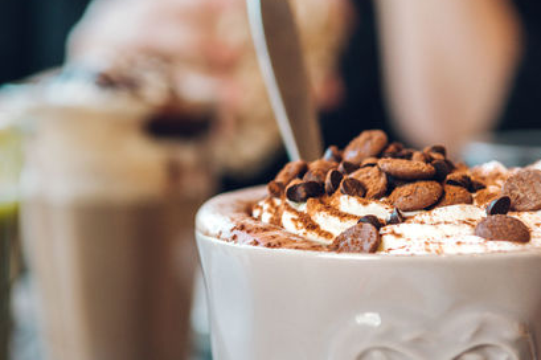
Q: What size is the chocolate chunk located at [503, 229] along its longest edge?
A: Roughly 1.3 cm.
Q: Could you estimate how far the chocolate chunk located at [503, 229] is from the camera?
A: Roughly 24.2 cm.
